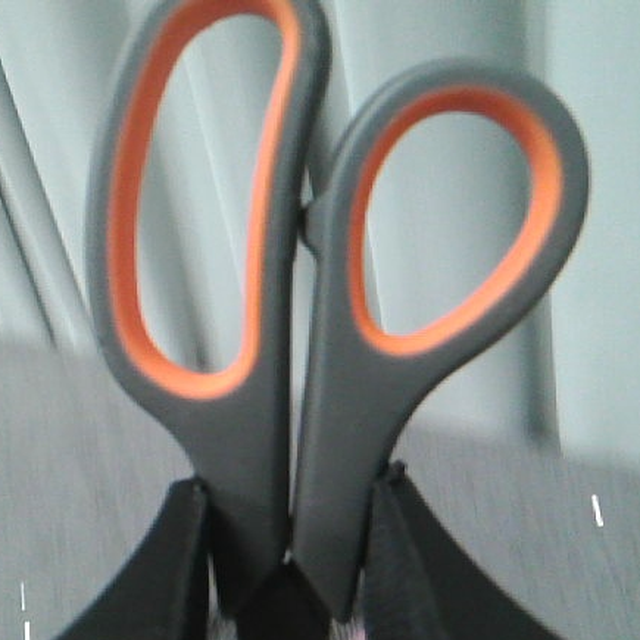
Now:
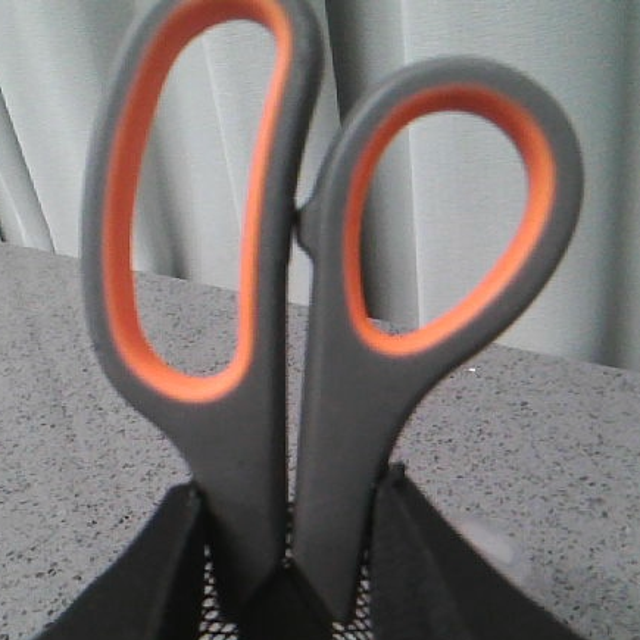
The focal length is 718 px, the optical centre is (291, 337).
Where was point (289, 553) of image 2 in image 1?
moved
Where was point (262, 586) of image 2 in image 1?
moved
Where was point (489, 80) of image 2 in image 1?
moved
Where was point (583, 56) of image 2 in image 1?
[490, 224]
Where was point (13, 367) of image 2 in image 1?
[86, 454]
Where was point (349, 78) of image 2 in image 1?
hidden
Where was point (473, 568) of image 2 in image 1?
on the gripper
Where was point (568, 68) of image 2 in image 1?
[481, 232]
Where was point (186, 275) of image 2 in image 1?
[209, 365]
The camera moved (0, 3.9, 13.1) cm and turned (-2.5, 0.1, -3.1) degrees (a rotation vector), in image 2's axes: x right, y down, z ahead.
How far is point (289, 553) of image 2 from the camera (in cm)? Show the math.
Match in image 1: it moved, so can't triangulate
Estimated depth ~ 10.7 cm
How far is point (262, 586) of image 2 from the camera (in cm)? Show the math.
Match in image 1: it moved, so can't triangulate
Estimated depth ~ 10.6 cm
